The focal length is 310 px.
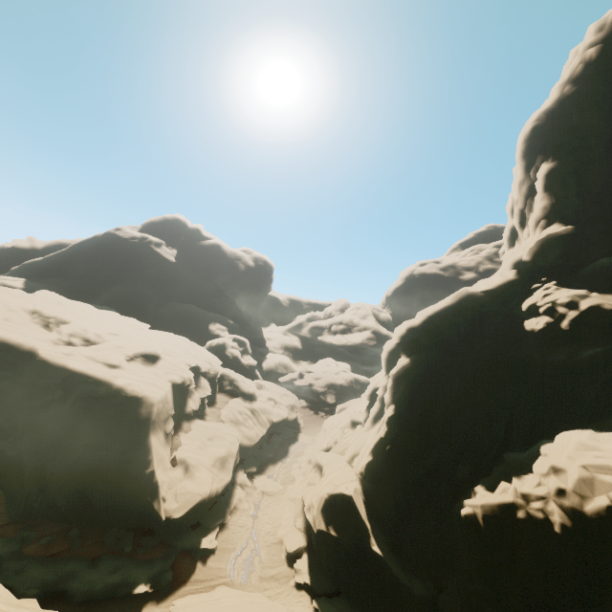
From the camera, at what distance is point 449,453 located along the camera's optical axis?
16.7 metres

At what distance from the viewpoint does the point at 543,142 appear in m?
23.7

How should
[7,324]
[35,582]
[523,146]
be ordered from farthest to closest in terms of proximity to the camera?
1. [523,146]
2. [7,324]
3. [35,582]

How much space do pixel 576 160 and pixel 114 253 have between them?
64.8 meters

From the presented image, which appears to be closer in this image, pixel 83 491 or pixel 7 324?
pixel 83 491

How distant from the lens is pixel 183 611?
15266mm

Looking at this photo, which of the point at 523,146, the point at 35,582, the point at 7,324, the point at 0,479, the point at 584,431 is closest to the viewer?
the point at 584,431

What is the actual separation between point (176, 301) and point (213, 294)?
8237 mm

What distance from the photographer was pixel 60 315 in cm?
2766

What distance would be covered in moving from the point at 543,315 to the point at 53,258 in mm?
71095

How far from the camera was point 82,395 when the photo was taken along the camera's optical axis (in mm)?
21141

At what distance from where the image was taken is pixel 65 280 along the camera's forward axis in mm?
52969

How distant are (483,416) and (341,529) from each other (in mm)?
10866

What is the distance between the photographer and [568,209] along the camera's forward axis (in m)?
22.1

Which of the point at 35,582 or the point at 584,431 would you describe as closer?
the point at 584,431

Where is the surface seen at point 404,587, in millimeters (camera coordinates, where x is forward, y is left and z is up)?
(15727, -5037, -14473)

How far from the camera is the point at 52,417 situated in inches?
797

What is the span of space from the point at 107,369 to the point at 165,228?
187 ft

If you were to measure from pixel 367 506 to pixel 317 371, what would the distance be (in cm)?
4133

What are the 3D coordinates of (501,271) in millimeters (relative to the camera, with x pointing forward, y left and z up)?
(23984, -15328, 2736)

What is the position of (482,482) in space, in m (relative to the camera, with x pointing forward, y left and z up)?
(14.04, -8.09, -8.09)

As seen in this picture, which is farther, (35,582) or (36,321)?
(36,321)

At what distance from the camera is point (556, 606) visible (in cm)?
1091
